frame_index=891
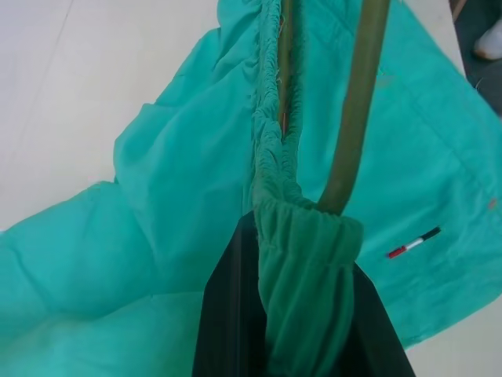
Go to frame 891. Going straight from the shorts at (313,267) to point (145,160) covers 15.1 cm.
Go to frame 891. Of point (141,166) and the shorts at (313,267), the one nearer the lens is the shorts at (313,267).
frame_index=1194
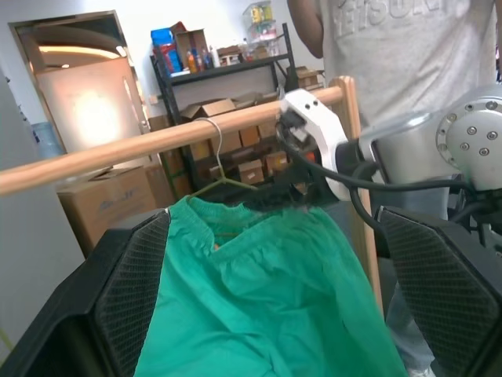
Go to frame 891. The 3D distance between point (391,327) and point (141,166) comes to 16.0 cm.
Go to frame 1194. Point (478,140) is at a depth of 21.2 cm.
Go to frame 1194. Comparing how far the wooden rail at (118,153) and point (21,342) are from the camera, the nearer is point (21,342).
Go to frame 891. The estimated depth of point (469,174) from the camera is 19.8 cm.
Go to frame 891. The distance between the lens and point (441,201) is 19.7 cm.
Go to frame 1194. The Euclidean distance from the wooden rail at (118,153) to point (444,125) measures 35.1 cm.
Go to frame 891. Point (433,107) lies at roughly 21.0 cm from the camera.
